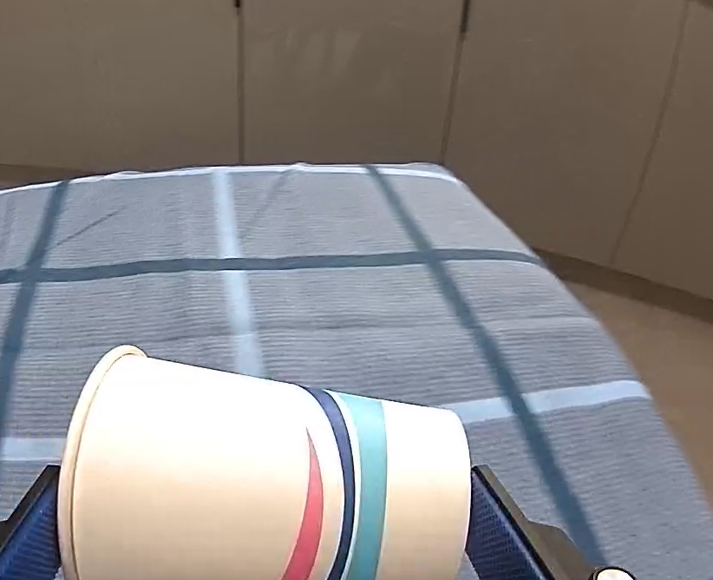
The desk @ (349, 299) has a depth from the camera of 0.25 m.
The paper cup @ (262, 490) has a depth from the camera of 0.10 m.
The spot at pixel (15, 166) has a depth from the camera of 1.24 m.
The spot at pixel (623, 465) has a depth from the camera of 0.19 m.
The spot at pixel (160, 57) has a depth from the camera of 1.02 m.
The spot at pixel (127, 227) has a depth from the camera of 0.28 m.
